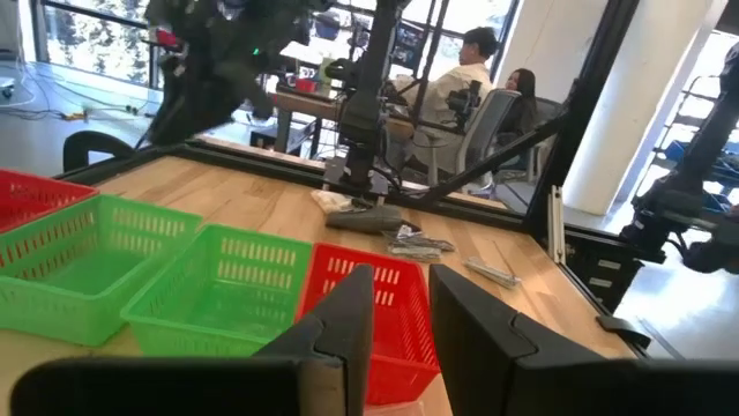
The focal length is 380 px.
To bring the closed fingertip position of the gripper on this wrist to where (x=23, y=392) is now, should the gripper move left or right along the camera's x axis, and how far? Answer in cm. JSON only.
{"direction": "left", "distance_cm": 4.2}

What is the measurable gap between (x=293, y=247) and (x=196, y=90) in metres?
0.177

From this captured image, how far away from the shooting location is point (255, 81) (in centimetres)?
33.6

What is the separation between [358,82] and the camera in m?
0.675

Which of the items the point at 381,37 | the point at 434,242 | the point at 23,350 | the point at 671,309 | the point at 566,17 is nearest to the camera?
the point at 23,350

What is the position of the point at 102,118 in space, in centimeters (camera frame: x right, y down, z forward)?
(-261.7, -90.4, 358.9)

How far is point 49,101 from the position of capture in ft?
12.032

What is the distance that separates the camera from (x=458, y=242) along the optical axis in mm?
626

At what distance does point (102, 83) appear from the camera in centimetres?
398.4

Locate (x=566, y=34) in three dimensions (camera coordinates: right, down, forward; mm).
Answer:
(1836, -1677, 3500)

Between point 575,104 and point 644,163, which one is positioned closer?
point 575,104

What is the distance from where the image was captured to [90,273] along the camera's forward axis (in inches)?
13.68

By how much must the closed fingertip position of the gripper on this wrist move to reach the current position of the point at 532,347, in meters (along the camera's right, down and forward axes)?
(0.016, 0.003, -0.049)

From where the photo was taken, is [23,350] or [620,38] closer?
[23,350]

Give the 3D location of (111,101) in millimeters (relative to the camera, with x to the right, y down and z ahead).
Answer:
(-2735, -1160, 3884)

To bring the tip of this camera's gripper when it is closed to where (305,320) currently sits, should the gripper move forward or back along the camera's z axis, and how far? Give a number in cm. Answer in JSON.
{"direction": "back", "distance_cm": 4.0}

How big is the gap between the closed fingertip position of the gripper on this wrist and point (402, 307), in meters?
0.291

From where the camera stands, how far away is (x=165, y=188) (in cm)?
56.5

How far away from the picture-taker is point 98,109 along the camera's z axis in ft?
12.358

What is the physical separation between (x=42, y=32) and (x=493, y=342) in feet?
18.250

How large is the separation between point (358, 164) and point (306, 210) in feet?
0.522

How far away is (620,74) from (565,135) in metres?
3.399

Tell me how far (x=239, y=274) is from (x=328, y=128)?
9.083 feet

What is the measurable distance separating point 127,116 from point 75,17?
1.200 m

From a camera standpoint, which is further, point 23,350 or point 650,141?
point 650,141

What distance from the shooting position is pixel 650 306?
2.371m

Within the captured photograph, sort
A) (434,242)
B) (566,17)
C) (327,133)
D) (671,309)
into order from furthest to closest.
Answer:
1. (566,17)
2. (327,133)
3. (671,309)
4. (434,242)
